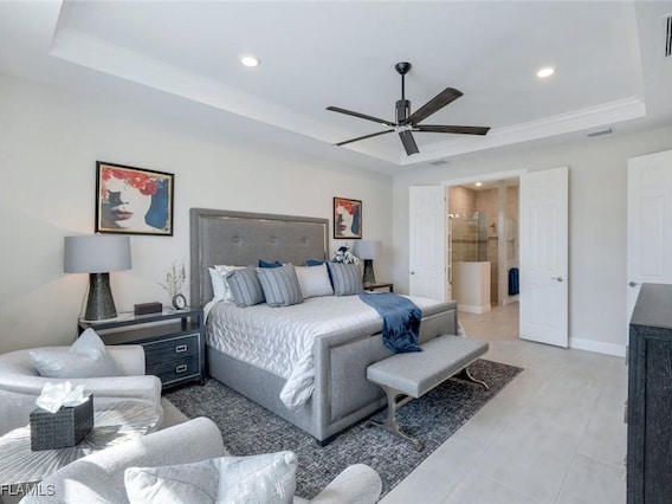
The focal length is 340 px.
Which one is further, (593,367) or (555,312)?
(555,312)

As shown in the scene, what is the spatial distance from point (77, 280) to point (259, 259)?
166 cm

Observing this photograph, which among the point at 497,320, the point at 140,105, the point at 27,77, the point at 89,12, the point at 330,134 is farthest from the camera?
the point at 497,320

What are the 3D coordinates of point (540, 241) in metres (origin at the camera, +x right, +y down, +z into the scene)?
(2.64, -0.13, 4.30)

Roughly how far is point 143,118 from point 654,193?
16.7 ft

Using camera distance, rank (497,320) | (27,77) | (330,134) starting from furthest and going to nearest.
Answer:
(497,320)
(330,134)
(27,77)

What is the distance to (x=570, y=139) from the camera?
388 centimetres

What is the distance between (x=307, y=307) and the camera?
10.3 ft

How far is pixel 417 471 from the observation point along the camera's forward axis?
1.94 m

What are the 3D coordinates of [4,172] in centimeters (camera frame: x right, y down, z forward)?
(-240, -58, 260)

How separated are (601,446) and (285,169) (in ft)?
13.1

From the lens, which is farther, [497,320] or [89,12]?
[497,320]

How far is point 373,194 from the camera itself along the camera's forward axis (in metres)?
5.69

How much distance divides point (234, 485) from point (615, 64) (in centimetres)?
369

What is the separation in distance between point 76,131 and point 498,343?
4.97m

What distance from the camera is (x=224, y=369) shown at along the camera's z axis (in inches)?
124

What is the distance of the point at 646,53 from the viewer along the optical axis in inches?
84.0

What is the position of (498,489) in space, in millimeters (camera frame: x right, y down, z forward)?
(869, 1263, 1783)

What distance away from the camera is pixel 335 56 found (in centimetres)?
263

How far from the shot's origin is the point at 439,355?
255 centimetres

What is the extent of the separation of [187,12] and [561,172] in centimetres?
418

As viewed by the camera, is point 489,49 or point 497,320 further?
point 497,320

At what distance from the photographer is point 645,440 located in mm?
780
